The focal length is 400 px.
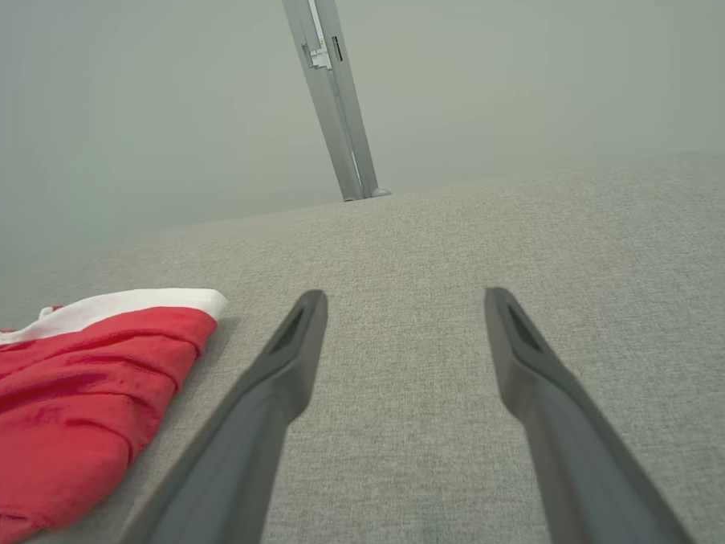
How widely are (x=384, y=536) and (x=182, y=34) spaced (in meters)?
0.694

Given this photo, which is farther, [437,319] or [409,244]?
[409,244]

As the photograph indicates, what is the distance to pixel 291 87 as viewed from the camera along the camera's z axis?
0.620 meters

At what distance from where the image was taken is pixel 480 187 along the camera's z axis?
37.1 centimetres

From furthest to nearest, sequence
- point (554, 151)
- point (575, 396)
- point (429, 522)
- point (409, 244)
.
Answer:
point (554, 151) > point (409, 244) > point (429, 522) > point (575, 396)

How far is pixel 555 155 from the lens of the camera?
62.1cm

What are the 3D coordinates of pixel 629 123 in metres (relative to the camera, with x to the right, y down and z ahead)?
(0.411, -0.229, 0.575)

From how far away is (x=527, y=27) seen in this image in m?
0.527

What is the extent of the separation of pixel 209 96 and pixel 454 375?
0.626 meters

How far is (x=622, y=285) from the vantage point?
226mm

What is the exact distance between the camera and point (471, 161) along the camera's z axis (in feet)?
2.125

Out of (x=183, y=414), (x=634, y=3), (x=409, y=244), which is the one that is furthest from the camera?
(x=634, y=3)

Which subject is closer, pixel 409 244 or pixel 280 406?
pixel 280 406

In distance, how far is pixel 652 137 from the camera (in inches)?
22.86

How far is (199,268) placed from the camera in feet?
1.154

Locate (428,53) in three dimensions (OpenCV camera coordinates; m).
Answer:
(0.096, -0.318, 0.567)

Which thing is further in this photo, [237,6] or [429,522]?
[237,6]

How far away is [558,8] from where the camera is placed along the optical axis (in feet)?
1.671

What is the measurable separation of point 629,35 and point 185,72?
0.655m

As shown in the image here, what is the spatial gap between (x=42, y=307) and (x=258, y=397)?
0.401m

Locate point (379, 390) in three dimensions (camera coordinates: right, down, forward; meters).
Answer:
(0.009, 0.061, 0.205)

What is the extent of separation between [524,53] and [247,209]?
0.527 metres

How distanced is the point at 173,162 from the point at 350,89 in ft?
1.122
